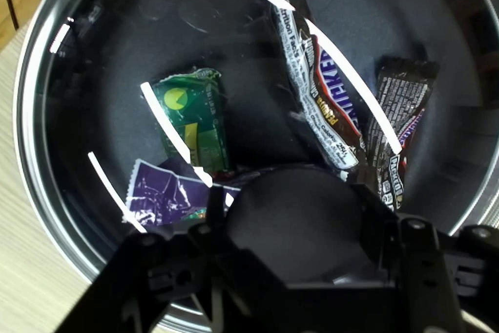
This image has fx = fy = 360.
**Question:** Imagine arms parked at each side of the frame. Which arm, left or right, would need to stretch more to reach the purple wrapper seen at column 167, row 195? Format: JSON
**Answer:** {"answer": "right"}

**Question:** What sign is the purple wrapper seen at column 167, row 195's horizontal offset from centre if leftward counts as positive, positive or negative? Format: JSON
**Answer:** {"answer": "positive"}

